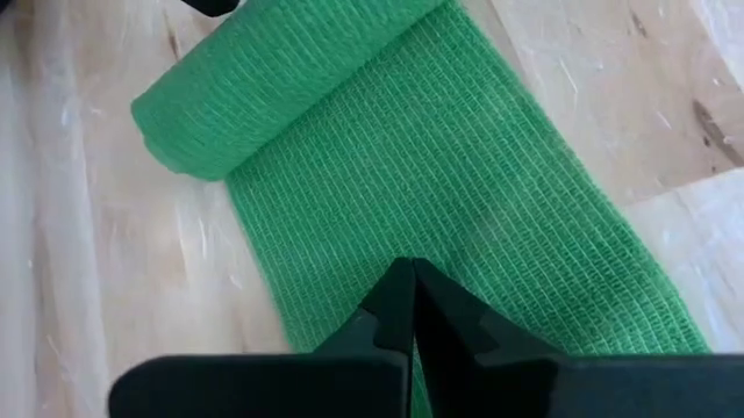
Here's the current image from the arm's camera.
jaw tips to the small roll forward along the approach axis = 18 millimetres
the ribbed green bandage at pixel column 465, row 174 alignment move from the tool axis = right by 14 millimetres; up by 27 millimetres
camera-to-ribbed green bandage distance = 108 millimetres
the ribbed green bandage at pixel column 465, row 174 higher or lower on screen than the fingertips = higher
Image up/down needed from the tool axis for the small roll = up
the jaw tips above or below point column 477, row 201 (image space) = below
